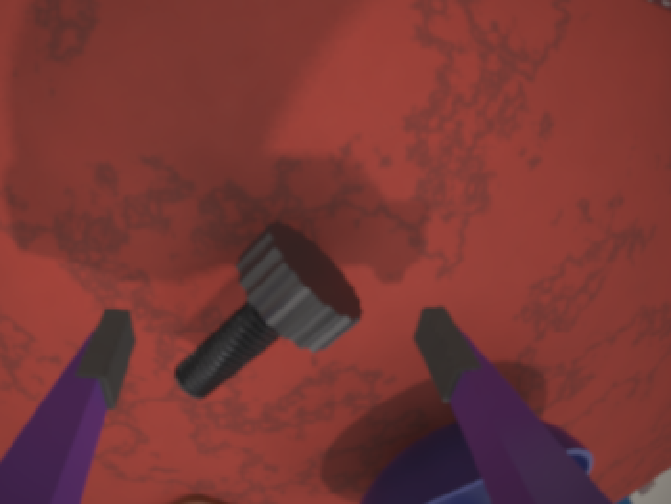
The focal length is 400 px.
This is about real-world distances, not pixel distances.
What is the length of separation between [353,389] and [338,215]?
0.09 m

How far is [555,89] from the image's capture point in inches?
4.88

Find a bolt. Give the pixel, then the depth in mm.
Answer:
[282, 299], 100 mm

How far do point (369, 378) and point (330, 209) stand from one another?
8.2 cm

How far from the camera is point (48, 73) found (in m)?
0.09

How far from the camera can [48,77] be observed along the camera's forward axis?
0.09 metres

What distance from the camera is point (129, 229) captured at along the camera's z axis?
120 mm

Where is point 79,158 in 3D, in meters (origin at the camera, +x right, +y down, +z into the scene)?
(-0.079, -0.029, 0.105)

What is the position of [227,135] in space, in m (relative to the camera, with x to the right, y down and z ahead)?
(-0.031, -0.034, 0.112)

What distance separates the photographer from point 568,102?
12.7cm

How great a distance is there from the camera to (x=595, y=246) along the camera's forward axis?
0.535 feet

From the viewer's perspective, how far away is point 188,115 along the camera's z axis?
0.351 feet

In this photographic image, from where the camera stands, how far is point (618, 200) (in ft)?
0.51
